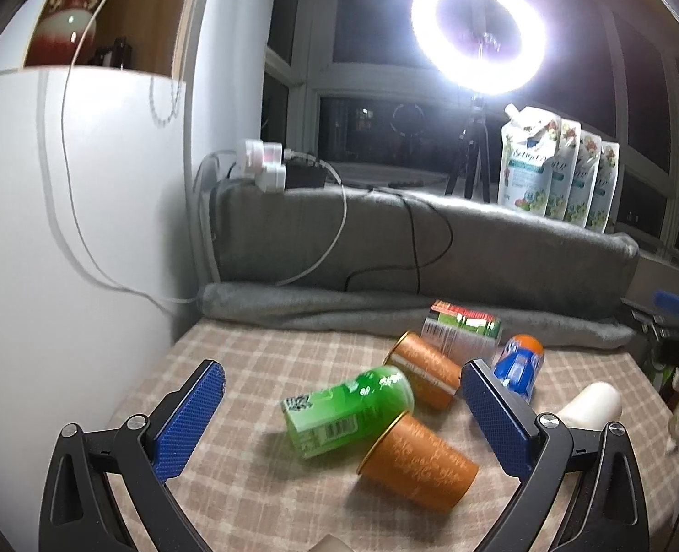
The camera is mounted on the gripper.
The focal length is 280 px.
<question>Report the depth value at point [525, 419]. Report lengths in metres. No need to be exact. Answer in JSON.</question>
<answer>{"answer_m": 0.06}</answer>
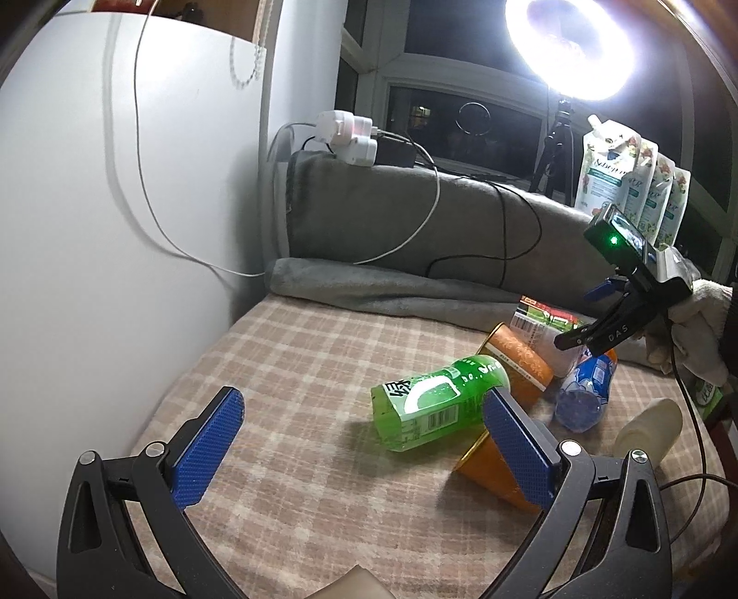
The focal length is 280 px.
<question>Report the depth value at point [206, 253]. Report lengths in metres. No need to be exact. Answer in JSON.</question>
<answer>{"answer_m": 0.33}</answer>
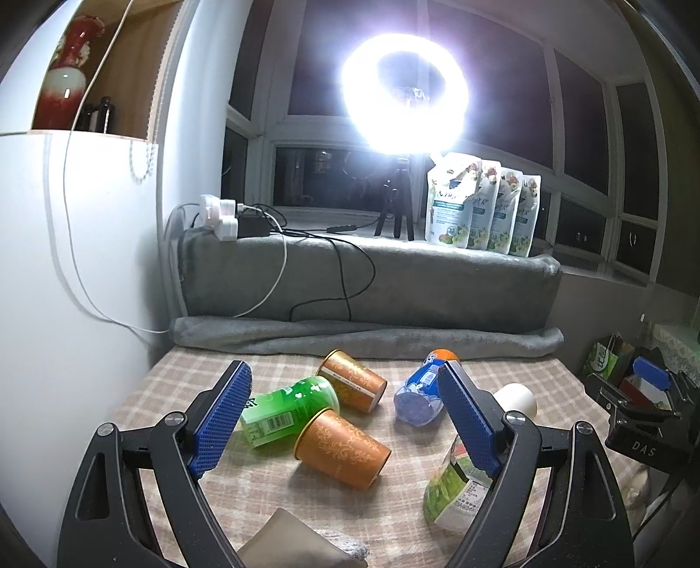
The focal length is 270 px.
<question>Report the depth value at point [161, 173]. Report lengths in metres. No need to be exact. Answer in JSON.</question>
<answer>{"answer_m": 0.40}</answer>
